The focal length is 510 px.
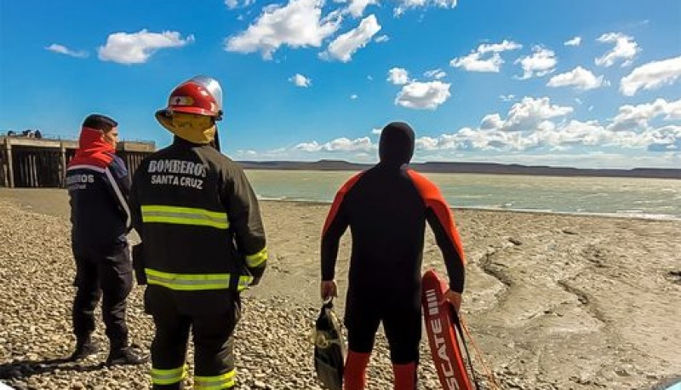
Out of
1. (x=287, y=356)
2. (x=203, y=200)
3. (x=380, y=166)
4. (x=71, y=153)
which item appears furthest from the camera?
(x=71, y=153)

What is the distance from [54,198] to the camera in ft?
80.6

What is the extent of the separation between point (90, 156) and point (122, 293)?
3.59 feet

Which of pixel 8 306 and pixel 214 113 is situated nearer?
pixel 214 113

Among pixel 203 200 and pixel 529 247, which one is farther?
pixel 529 247

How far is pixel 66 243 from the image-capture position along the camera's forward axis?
37.6ft

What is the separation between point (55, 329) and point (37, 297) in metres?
1.61

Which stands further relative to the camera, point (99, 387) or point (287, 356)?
point (287, 356)

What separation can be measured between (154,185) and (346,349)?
6.00ft

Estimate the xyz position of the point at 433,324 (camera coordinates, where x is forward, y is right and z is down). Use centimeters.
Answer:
(321, 58, 81)

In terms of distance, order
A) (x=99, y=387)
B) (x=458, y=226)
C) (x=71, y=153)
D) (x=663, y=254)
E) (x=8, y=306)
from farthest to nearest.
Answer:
1. (x=71, y=153)
2. (x=458, y=226)
3. (x=663, y=254)
4. (x=8, y=306)
5. (x=99, y=387)

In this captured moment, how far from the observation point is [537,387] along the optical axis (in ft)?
15.1

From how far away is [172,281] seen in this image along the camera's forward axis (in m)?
2.64

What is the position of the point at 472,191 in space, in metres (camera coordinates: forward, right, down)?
(53.34, 13.74, -0.40)

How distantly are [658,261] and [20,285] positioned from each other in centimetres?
1229

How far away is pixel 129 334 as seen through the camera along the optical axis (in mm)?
5207

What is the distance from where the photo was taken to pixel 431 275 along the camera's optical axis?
329 cm

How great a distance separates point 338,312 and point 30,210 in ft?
56.1

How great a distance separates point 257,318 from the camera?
618 centimetres

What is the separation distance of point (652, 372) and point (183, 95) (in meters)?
5.26

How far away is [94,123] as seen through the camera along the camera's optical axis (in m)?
4.04

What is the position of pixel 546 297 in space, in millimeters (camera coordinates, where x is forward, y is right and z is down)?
(8258, 3318, 1648)

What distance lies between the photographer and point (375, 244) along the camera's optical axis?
312 centimetres
